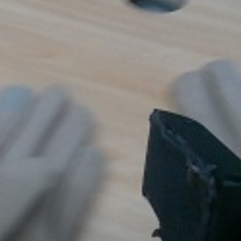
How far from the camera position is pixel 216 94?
0.267 metres

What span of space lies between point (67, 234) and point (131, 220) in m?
0.033

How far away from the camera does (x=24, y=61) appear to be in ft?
0.912

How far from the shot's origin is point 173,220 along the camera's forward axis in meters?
0.091

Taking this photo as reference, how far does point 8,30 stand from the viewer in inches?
11.77

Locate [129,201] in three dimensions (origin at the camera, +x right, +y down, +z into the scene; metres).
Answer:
(0.003, 0.040, 0.216)

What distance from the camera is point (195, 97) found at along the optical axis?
0.264 m

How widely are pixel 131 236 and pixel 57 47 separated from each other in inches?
5.72

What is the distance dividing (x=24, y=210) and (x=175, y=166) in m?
0.108

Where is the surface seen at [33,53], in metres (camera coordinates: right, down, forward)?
(-0.059, -0.046, 0.284)

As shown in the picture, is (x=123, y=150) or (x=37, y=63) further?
(x=37, y=63)

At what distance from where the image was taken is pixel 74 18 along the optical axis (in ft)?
1.041

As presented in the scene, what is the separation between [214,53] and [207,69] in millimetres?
33

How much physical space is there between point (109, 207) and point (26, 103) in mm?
72

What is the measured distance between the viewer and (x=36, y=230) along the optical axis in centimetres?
18.2

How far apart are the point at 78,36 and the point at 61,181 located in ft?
0.433

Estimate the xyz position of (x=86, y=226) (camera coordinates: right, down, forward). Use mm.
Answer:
(-17, 51, 202)

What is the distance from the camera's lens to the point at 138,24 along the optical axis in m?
0.320

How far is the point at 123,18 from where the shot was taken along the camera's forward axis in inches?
12.72
